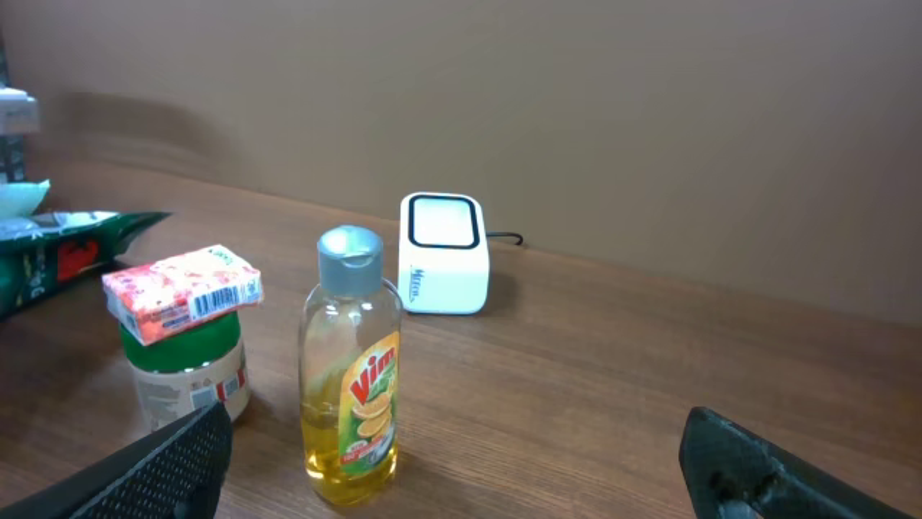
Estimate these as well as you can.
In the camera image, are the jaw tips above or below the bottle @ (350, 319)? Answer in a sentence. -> In the camera image, the jaw tips are below the bottle @ (350, 319).
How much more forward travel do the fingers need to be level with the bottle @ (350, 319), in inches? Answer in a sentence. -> Along the tool axis, the bottle @ (350, 319) sits beyond the tool tip by 4.8 inches.
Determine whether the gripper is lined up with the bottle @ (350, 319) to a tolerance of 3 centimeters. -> no
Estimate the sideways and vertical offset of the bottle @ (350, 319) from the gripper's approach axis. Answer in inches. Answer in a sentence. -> The sideways and vertical offset from the gripper's axis to the bottle @ (350, 319) is 2.1 inches left and 2.0 inches down.
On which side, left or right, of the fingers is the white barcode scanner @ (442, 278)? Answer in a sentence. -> Compared with the jaws, the white barcode scanner @ (442, 278) is off to the left.
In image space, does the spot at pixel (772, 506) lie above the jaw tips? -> No.
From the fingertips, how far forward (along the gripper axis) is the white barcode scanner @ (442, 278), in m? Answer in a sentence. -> In the pointing direction, the distance still to close between the jaws and the white barcode scanner @ (442, 278) is 0.334 meters.
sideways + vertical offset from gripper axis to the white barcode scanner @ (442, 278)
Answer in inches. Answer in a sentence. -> To center the white barcode scanner @ (442, 278) on the tool axis, the gripper moves 0.6 inches left and 5.3 inches down.
